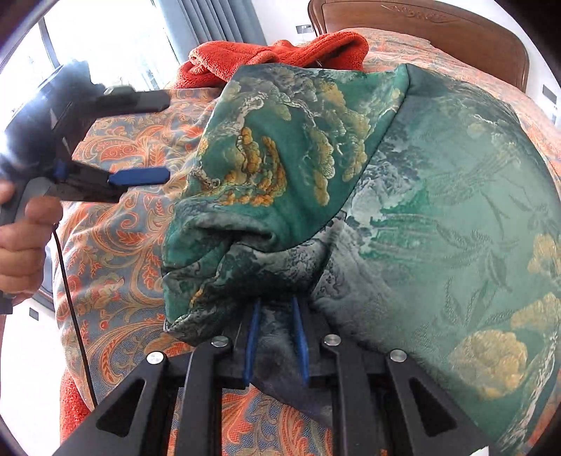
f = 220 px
I'd like the distance from the camera to point column 267, row 363.
8.7 cm
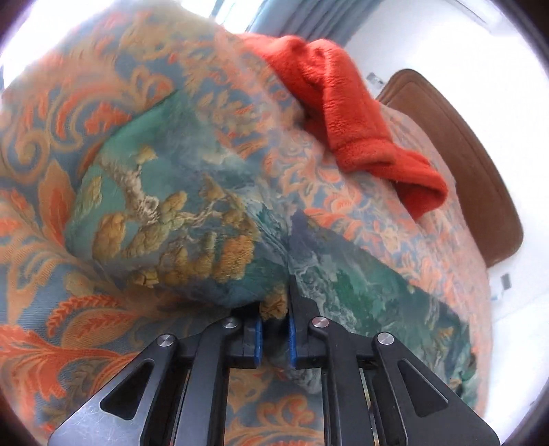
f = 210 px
I'd like the distance from the camera to point column 364, row 60.
145.4 cm
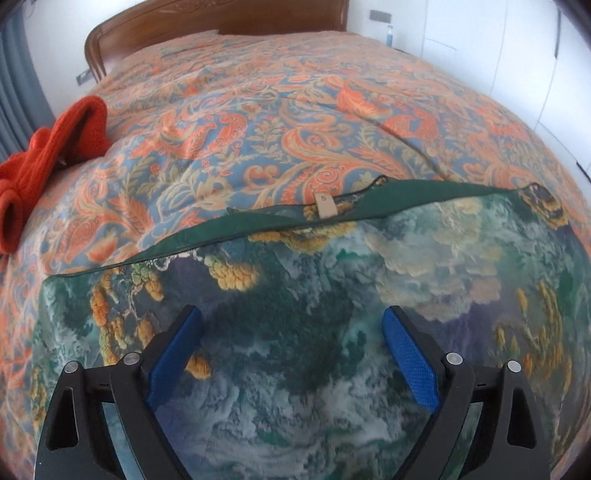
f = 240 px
I'd like the distance from the camera to point column 369, row 113.
30.2 cm
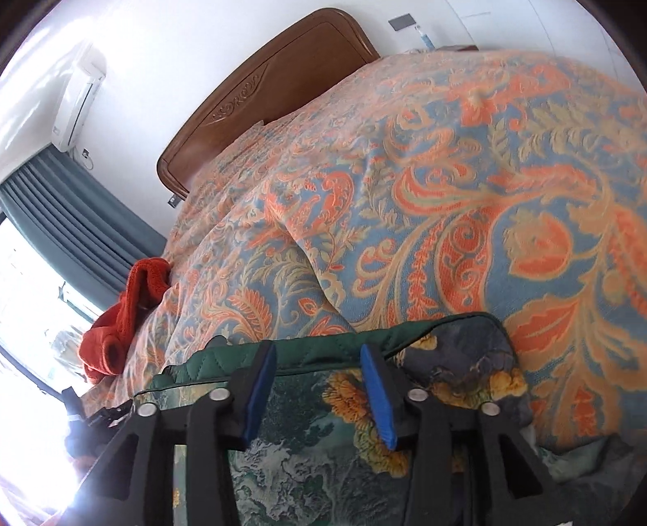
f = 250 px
I'd like the distance from the camera to point column 347, row 64.
113.6 cm
